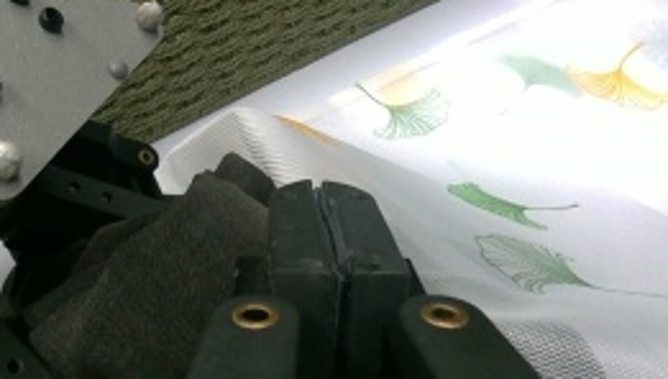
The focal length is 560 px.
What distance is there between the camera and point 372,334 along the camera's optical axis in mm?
100

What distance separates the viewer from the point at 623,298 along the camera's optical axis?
250 millimetres

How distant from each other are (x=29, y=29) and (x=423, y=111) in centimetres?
28.1

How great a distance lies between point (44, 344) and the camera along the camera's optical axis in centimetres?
12.8

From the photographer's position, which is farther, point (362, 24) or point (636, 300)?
point (362, 24)

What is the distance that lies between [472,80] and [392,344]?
286mm

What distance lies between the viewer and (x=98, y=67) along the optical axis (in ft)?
0.262

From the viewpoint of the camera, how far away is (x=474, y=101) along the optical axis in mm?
340

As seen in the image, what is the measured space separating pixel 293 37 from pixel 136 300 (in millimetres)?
243

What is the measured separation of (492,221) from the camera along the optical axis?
0.284 meters

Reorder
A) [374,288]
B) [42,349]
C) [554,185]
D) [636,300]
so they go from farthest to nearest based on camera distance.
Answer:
[554,185] → [636,300] → [42,349] → [374,288]

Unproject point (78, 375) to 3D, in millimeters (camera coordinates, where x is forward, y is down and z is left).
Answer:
(126, 45, 61)

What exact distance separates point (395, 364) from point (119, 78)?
0.065m

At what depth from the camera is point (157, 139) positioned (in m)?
0.331

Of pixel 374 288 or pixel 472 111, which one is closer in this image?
pixel 374 288

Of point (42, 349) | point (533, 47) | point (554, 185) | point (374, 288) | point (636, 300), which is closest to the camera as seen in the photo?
point (374, 288)

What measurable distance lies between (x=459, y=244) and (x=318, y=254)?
0.181 meters

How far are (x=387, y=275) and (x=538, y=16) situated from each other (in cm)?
34.1

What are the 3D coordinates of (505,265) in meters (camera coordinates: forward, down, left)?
(0.266, 0.035, -0.078)

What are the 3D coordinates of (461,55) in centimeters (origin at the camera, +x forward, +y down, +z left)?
(36.8, -8.6, -8.0)

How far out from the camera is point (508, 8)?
0.397 m

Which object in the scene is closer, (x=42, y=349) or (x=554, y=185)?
(x=42, y=349)

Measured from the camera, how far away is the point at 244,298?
0.303 ft
